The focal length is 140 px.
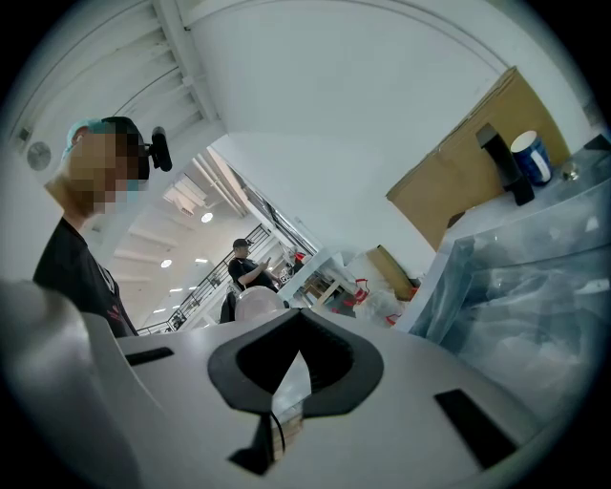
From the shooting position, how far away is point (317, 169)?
822 mm

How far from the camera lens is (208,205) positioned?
17.446 ft

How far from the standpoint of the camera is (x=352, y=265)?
108.5cm

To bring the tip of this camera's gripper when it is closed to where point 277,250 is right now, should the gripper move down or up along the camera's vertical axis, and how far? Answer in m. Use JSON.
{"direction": "down", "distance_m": 0.379}

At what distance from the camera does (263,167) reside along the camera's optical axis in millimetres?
1426

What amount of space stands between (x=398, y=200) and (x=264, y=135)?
1008mm

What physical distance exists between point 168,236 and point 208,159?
3483 millimetres

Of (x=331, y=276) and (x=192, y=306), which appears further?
(x=192, y=306)

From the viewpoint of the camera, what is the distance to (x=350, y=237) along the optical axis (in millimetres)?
1146

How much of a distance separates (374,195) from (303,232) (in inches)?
61.94

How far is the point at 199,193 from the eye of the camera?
180.97 inches

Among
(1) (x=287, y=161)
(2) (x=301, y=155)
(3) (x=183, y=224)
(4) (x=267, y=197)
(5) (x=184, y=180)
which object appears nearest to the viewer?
(2) (x=301, y=155)

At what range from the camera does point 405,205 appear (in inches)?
20.23

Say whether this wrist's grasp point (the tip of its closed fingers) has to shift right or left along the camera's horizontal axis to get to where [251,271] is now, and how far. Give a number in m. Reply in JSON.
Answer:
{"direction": "left", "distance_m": 0.577}

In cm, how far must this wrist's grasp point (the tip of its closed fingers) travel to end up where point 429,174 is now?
53.9

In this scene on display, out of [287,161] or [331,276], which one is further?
[331,276]

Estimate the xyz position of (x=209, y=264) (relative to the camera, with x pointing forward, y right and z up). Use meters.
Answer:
(5.866, -4.256, -1.044)

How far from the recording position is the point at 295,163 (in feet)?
3.123

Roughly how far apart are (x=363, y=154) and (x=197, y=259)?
7170 mm

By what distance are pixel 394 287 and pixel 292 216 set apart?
149.8 centimetres

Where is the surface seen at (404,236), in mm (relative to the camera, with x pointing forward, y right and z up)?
(661, 527, 25)

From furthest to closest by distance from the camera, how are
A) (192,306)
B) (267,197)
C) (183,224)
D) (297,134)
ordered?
(192,306) → (183,224) → (267,197) → (297,134)

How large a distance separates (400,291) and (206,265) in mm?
7115

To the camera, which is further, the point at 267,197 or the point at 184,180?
the point at 184,180

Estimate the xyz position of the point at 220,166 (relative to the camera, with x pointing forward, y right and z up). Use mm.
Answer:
(4016, -2700, 2428)

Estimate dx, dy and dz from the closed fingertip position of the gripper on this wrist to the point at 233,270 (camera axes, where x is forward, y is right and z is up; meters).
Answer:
(1.427, -0.786, -0.284)

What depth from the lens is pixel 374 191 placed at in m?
0.618
